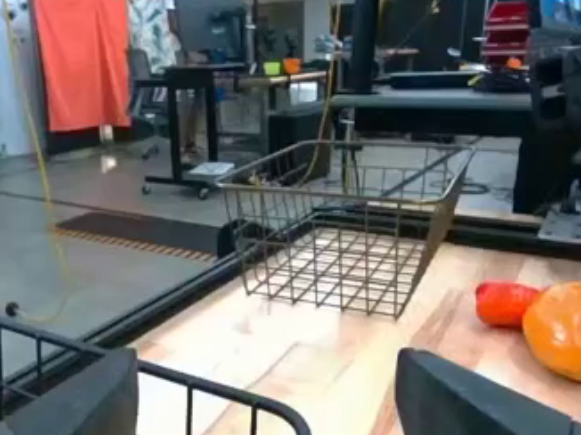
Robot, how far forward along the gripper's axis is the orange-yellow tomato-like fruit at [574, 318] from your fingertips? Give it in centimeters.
That'd be 29.0 centimeters.
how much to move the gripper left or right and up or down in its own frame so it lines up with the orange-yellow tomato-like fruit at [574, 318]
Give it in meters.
The gripper should go 0.253 meters right and 0.122 meters down.
